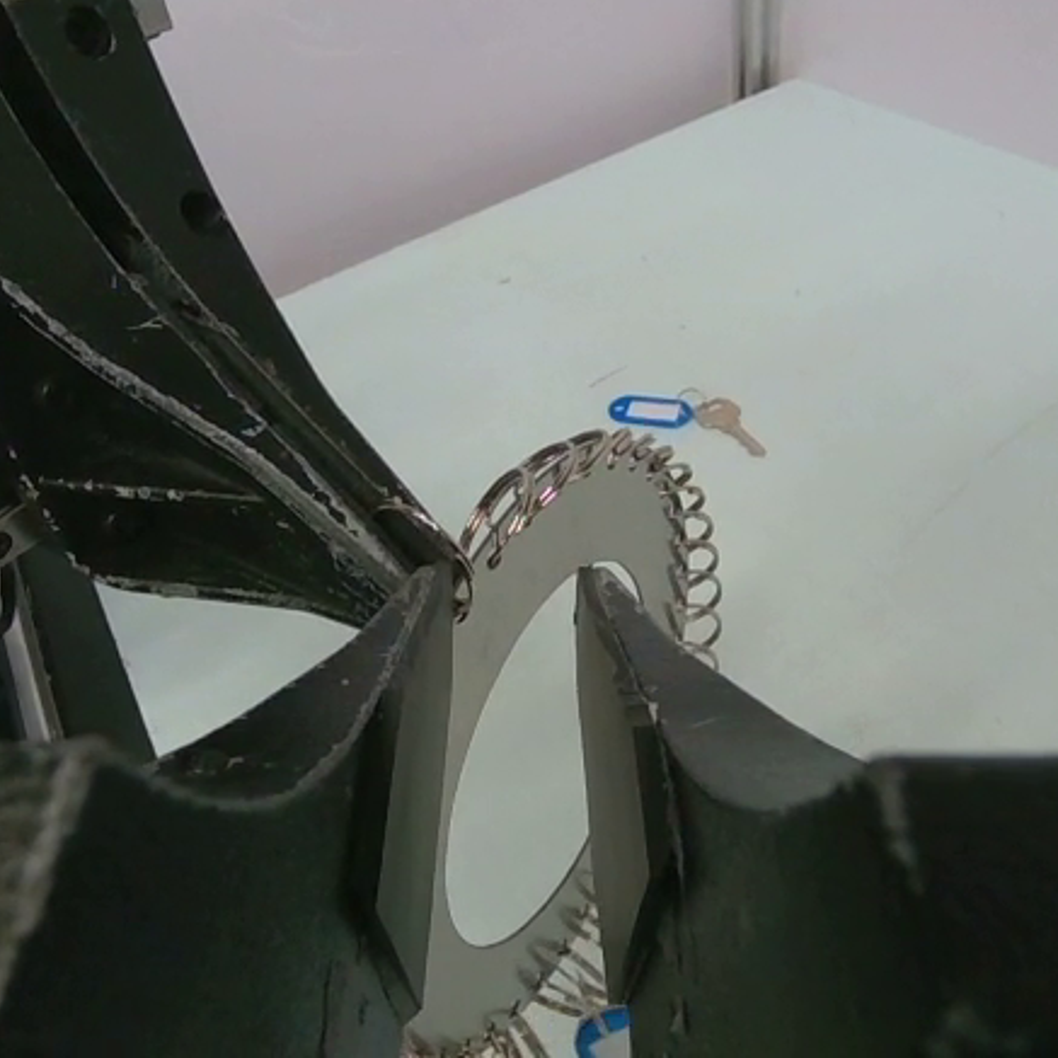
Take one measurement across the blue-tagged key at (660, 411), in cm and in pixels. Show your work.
Physical size ~ 4.7 cm
Edges: (611, 408), (693, 414)
Size in the image = sqrt((693 - 611)**2 + (414 - 408)**2) = 82 px
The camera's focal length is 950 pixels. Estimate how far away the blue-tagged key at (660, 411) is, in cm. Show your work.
Depth = focal length * physical size / size in the image = 950 * 4.7 / 82 = 54.5 cm
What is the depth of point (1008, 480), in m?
0.468
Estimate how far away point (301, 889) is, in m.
0.050
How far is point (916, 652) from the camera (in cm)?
40.6
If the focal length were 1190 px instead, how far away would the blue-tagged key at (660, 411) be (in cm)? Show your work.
Depth = focal length * physical size / size in the image = 1190 * 4.7 / 82 = 68.2 cm
